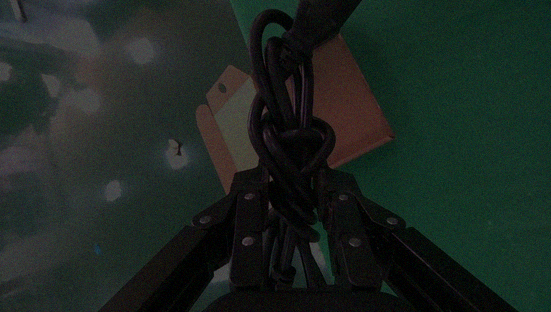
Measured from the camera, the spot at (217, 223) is 0.106 m away.
